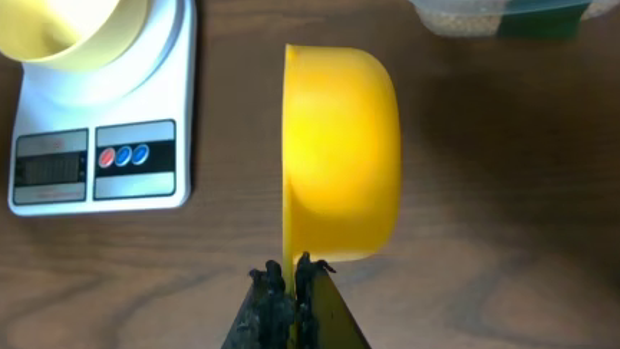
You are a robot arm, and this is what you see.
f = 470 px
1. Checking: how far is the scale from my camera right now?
~34.7 centimetres.
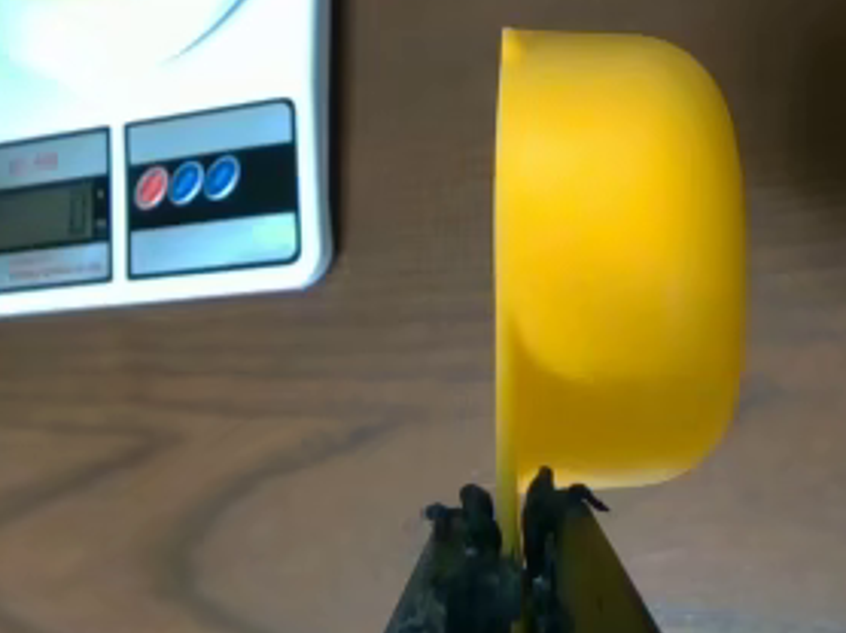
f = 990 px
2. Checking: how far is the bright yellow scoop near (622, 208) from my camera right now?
~10.1 centimetres.
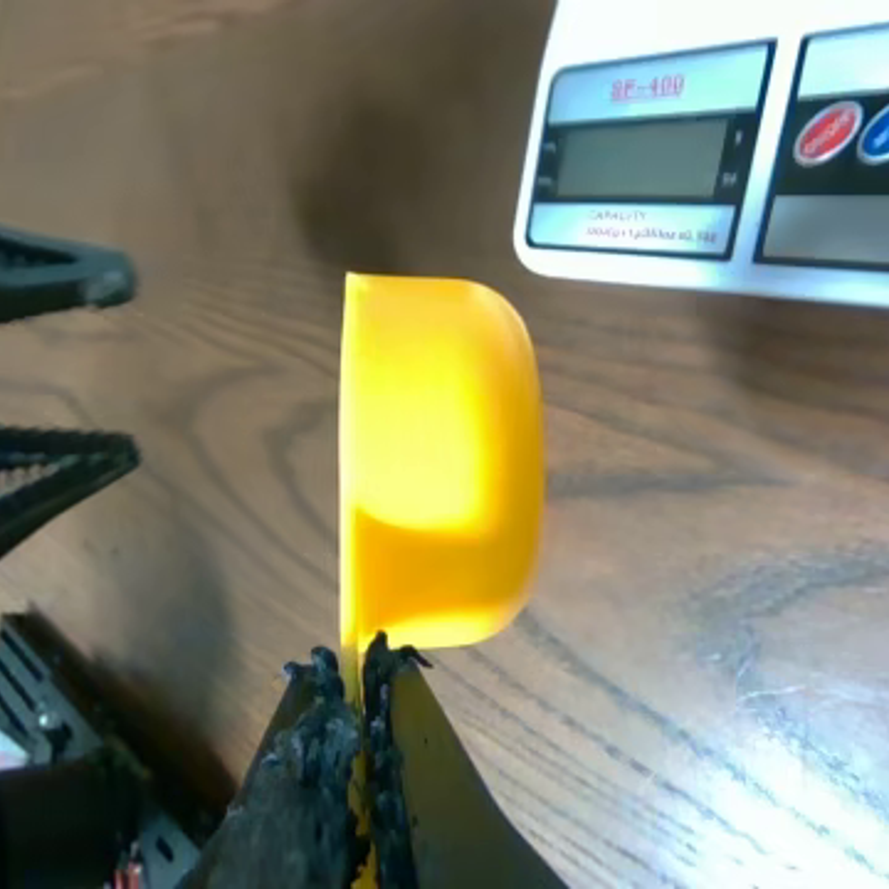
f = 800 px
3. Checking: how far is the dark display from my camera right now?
~23.0 centimetres.
